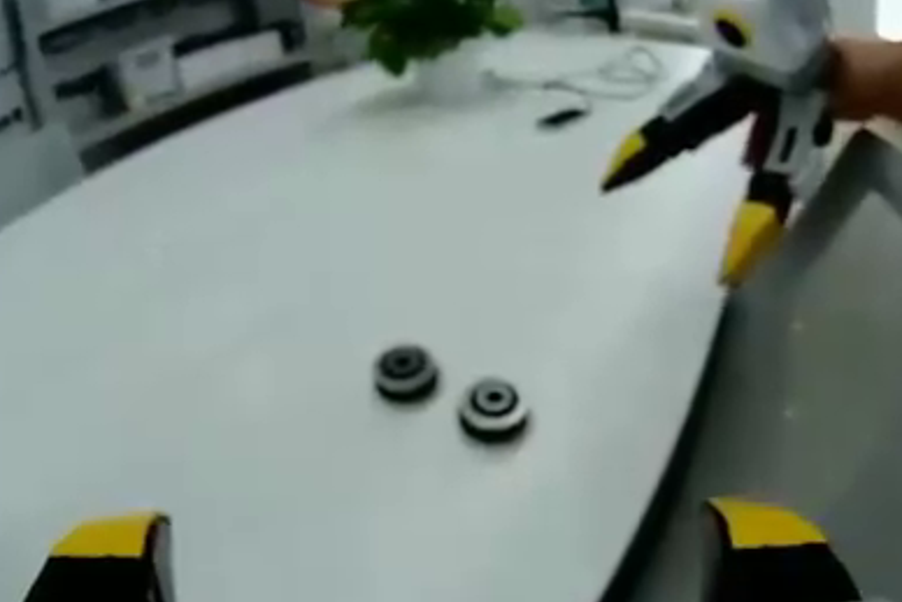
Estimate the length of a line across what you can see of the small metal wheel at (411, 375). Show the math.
Physical size ≈ 4.1 cm
Endpoints: (375, 375), (438, 375)
Size in the image = 438 − 375 = 63 px
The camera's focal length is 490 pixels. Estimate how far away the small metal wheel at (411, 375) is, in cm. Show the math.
Depth = focal length × physical size ÷ size in the image = 490 × 4.1 ÷ 63 = 31.9 cm
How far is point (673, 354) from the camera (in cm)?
32.5
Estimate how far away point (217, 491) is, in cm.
27.0
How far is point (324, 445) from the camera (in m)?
0.297
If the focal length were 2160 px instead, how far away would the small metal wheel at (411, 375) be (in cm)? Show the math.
Depth = focal length × physical size ÷ size in the image = 2160 × 4.1 ÷ 63 = 140.6 cm
